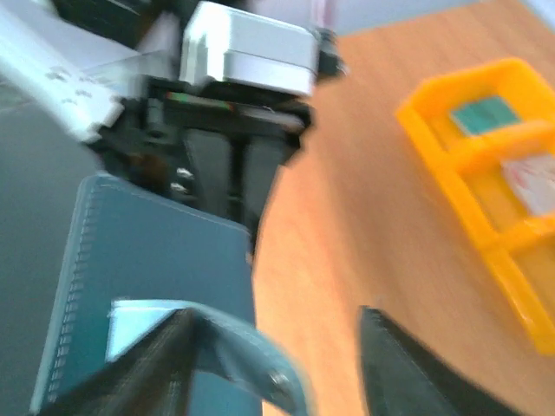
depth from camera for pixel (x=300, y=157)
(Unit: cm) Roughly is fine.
about 54 centimeters
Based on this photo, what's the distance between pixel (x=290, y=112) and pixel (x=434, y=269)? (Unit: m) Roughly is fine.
about 0.33 meters
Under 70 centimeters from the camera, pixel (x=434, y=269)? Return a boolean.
true
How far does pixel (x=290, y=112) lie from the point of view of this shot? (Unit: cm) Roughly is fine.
about 20 centimeters
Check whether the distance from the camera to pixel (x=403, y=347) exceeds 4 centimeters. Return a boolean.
true
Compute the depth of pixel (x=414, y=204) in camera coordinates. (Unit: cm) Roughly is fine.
about 48 centimeters
